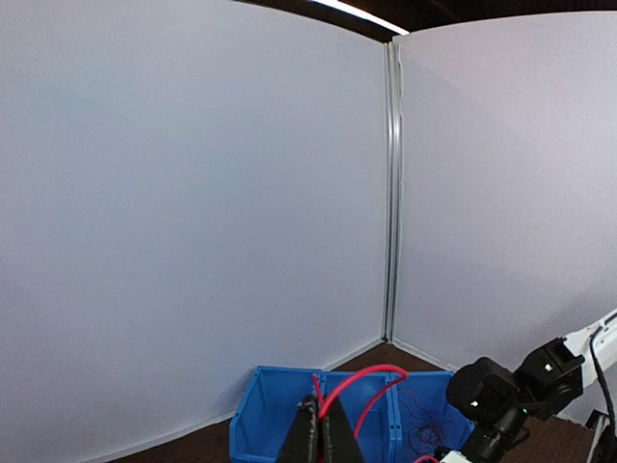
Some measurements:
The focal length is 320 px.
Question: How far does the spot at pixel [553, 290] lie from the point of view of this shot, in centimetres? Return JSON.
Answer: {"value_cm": 60.7}

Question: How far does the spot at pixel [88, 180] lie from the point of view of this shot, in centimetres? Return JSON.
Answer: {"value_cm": 45.7}

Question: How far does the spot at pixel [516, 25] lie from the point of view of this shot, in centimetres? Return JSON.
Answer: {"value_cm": 54.7}

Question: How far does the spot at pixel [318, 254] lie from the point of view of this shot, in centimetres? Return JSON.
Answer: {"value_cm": 81.9}

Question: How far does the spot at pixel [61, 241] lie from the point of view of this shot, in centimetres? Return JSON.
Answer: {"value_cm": 44.1}

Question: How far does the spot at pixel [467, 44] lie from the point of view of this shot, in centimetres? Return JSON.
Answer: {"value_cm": 66.6}

